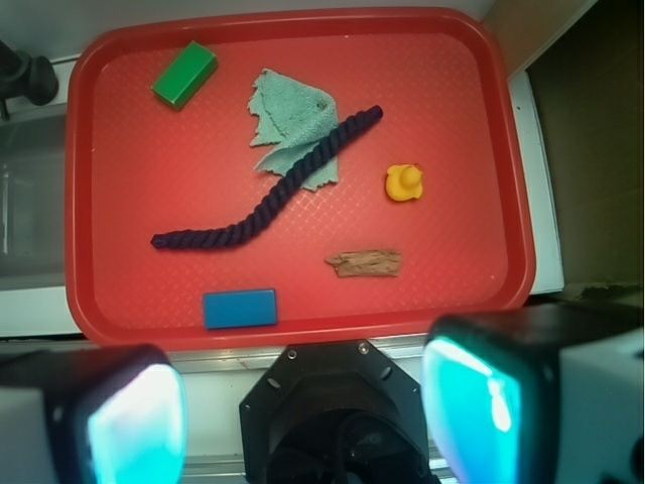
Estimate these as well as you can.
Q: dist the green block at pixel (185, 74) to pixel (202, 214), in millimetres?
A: 125 millimetres
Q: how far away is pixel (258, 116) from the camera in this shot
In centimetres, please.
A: 29 centimetres
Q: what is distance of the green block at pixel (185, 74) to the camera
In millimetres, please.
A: 284 millimetres
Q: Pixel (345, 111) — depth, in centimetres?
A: 29 centimetres
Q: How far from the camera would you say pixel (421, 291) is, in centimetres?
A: 28 centimetres
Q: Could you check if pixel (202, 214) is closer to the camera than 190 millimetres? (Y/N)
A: N
